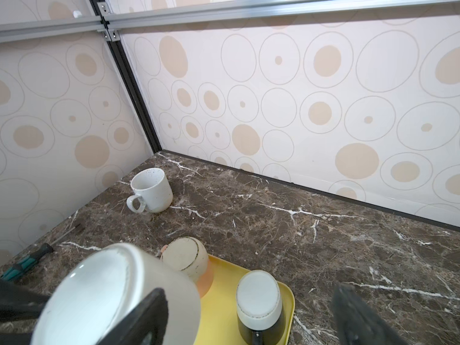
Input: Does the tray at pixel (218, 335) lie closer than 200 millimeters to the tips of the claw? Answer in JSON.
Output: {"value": false}
